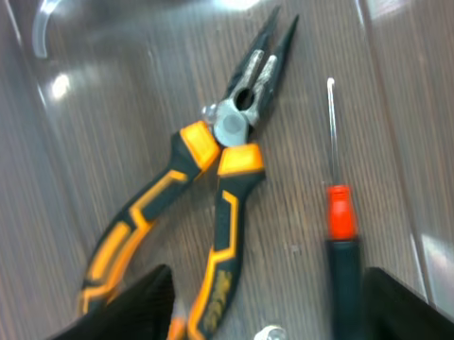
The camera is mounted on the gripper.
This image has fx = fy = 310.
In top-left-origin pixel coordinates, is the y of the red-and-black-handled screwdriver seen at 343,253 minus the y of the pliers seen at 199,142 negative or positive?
positive
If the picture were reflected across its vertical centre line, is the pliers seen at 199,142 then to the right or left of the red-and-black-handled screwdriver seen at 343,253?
right
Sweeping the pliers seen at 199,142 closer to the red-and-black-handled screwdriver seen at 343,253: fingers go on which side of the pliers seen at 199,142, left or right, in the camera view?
left
